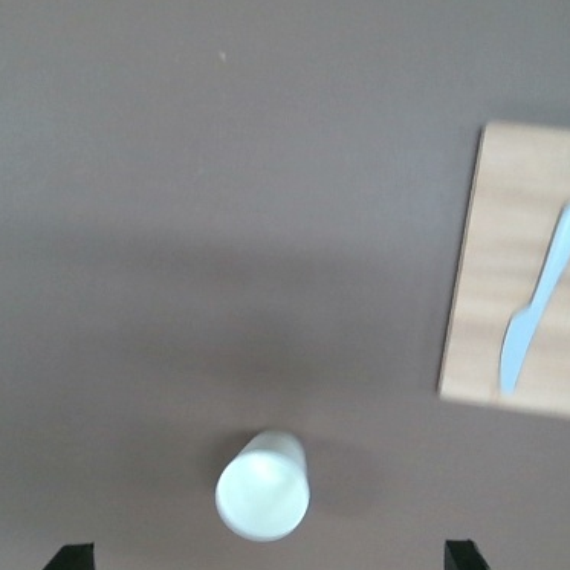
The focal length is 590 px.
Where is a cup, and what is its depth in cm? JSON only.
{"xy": [263, 486], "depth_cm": 49.4}
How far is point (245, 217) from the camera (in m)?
0.529
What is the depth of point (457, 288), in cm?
51.8
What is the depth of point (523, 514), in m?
0.563
